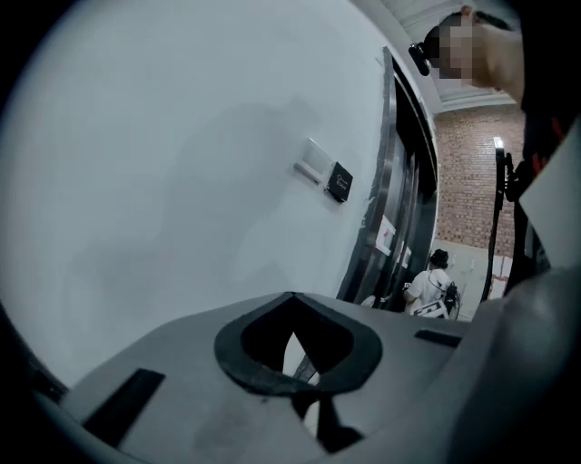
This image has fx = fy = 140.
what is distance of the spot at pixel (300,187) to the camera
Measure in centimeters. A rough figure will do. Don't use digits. thirty centimetres
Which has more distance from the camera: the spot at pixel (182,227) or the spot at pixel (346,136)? the spot at pixel (346,136)
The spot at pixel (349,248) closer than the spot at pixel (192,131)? no
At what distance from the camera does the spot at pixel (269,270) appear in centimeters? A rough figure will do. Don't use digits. twenty-eight centimetres
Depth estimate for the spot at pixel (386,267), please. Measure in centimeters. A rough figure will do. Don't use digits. ninety-six centimetres
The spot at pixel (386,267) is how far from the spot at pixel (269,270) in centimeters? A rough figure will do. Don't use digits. one hundred eight centimetres
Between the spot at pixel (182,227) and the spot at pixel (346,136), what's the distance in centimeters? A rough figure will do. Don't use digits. forty-nine centimetres
